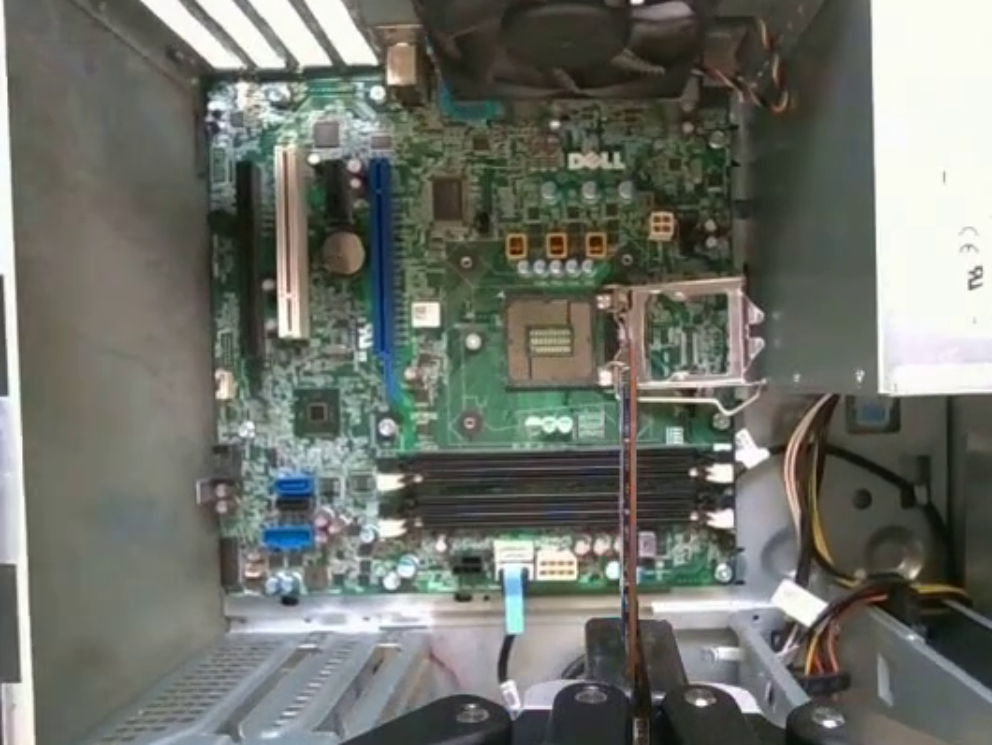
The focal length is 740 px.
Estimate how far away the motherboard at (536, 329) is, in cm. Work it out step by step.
Physical size ~ 24.5 cm
Endpoints: (215, 323), (745, 333)
Size in the image = sqrt((745 - 215)**2 + (333 - 323)**2) = 530 px
Depth = focal length * physical size / size in the image = 740 * 24.5 / 530 = 34.2 cm
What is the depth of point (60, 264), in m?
0.249
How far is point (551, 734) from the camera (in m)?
0.102
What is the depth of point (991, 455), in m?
0.324
